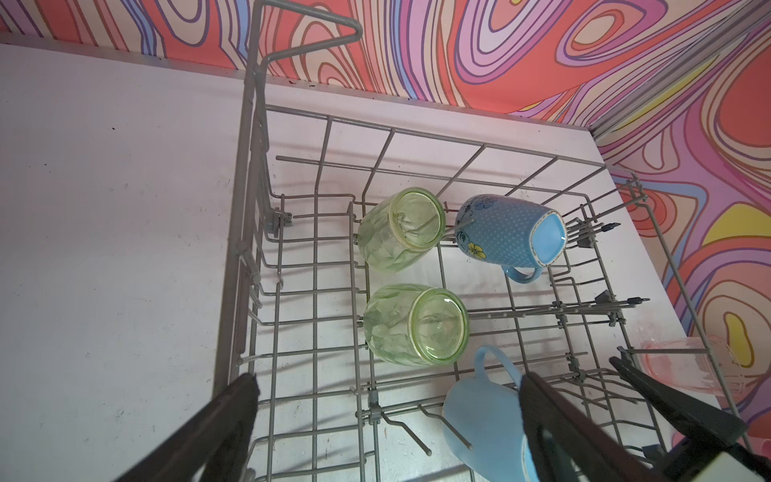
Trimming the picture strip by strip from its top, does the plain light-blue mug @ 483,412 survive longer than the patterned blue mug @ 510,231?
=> Yes.
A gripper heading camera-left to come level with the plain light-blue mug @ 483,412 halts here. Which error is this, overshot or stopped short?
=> Overshot.
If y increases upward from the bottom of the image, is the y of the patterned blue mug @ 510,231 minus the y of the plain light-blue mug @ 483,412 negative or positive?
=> Positive.
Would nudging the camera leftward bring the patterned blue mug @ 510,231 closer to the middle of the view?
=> No.
